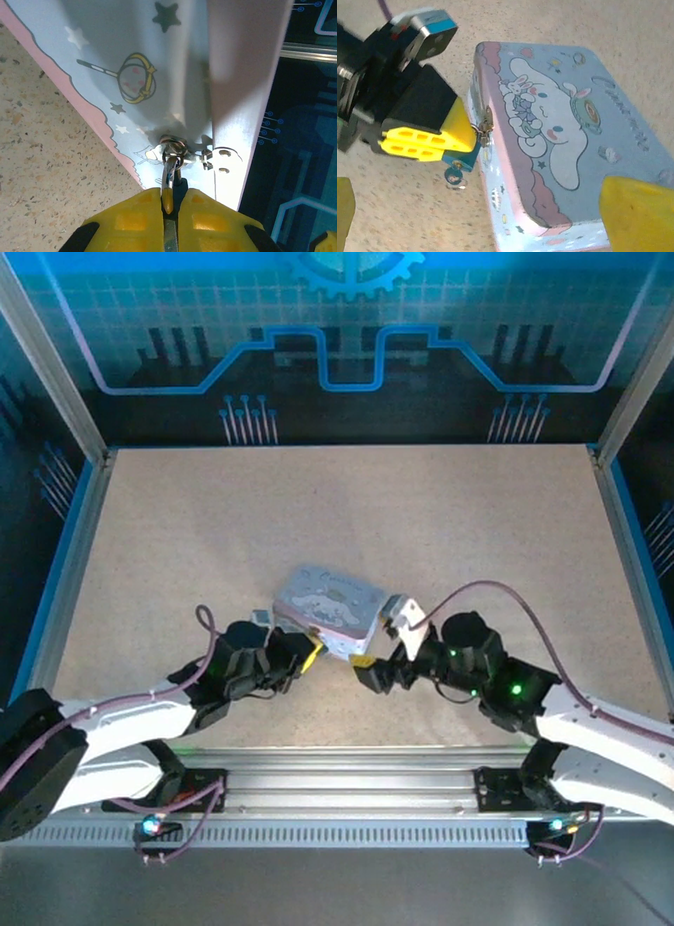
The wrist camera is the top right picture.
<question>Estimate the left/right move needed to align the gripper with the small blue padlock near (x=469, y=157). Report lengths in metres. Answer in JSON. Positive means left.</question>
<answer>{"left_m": 0.003}</answer>
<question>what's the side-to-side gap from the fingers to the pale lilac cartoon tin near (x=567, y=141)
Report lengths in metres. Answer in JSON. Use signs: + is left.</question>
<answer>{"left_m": -0.071}</answer>
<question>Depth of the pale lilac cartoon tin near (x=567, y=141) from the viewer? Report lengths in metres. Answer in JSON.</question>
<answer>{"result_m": 0.220}</answer>
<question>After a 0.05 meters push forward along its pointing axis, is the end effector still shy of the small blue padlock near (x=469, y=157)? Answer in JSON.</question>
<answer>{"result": true}</answer>
